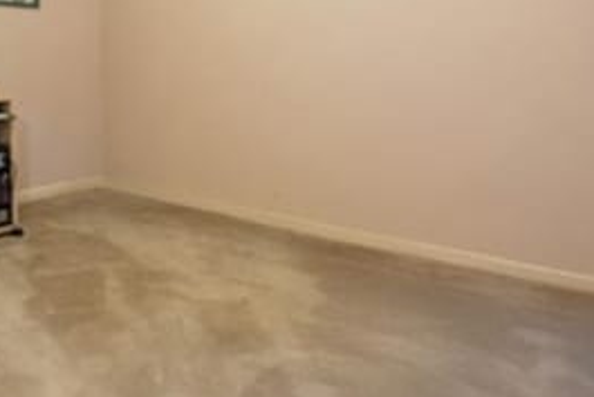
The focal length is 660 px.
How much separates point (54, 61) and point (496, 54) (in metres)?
2.58

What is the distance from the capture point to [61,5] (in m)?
3.87

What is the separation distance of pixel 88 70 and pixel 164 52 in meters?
0.62

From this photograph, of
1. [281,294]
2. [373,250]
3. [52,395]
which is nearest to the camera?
[52,395]

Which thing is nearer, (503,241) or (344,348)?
(344,348)

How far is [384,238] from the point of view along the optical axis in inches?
131

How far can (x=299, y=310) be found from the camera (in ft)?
8.41

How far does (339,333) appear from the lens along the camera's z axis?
94.4 inches

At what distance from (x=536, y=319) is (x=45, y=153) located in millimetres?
2868

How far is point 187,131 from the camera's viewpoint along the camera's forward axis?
153 inches

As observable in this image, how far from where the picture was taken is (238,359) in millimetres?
2156

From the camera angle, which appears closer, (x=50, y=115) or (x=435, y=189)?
(x=435, y=189)

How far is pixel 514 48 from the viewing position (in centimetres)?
286

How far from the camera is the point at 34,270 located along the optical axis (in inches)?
109

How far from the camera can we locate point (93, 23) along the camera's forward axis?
410 centimetres

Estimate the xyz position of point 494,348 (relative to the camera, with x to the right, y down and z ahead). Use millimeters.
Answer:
(626, 476, 2366)

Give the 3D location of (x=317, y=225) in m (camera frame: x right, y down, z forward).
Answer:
(0.08, 0.13, 3.51)

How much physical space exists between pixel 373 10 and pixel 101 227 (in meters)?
1.78

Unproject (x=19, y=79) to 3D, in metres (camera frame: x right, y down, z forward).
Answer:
(-1.68, -0.71, 3.72)

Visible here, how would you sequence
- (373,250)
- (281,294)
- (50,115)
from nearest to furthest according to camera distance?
(281,294) < (373,250) < (50,115)

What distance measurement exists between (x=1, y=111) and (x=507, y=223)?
247 cm

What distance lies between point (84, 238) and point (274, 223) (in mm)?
1024

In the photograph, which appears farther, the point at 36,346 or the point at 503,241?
the point at 503,241
